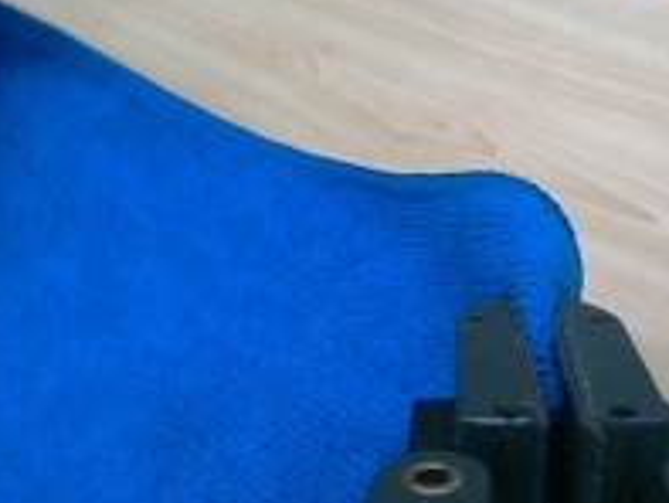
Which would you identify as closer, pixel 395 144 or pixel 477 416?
pixel 477 416

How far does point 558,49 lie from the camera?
35.4 cm

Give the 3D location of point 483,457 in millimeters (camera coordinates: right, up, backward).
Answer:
(16, -22, -76)

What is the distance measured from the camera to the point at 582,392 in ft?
0.26

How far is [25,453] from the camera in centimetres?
21.7

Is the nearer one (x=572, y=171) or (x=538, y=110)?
(x=572, y=171)

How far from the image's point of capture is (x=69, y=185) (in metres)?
0.24

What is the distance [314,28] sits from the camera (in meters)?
0.39

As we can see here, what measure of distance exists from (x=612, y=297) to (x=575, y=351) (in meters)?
0.16

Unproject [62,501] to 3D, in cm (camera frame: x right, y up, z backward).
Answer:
(-7.1, -6.7, -20.6)

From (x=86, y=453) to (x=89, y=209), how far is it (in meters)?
0.07

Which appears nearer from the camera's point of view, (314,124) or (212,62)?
(314,124)

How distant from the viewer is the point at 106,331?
0.748ft

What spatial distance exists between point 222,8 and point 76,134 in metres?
0.19

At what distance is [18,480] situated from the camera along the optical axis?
0.21 m

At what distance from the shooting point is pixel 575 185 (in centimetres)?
27.9

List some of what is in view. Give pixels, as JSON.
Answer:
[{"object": "cloth", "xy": [93, 399]}]

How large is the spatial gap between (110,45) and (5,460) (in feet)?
0.78
